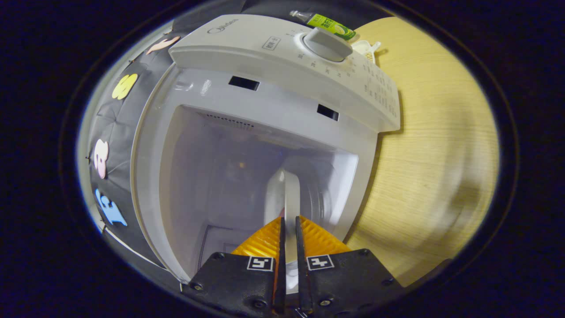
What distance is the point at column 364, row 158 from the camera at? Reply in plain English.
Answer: The point at column 364, row 158 sits 0.155m from the camera.
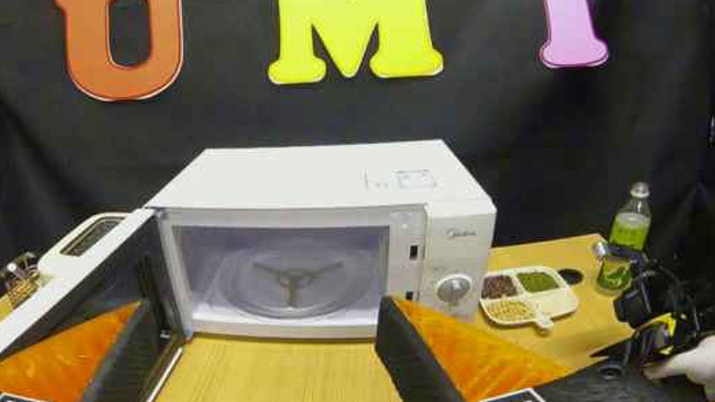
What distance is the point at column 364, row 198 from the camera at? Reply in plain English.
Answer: The point at column 364, row 198 sits 0.472m from the camera.
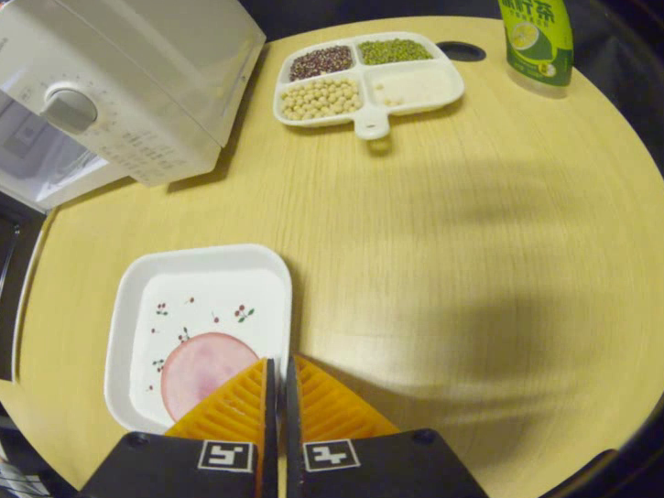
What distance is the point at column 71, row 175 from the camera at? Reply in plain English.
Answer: The point at column 71, row 175 sits 0.261m from the camera.
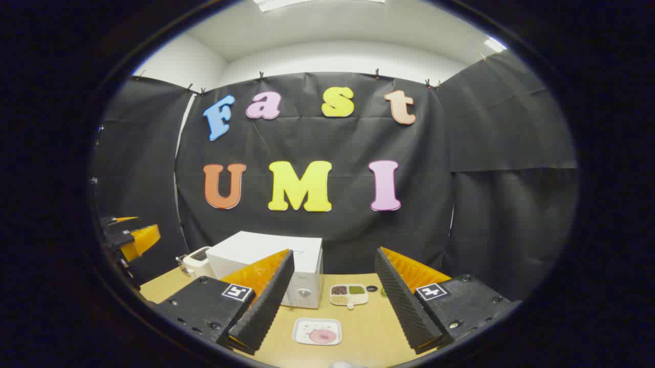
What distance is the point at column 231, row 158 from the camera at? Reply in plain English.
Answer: The point at column 231, row 158 sits 0.789m from the camera.
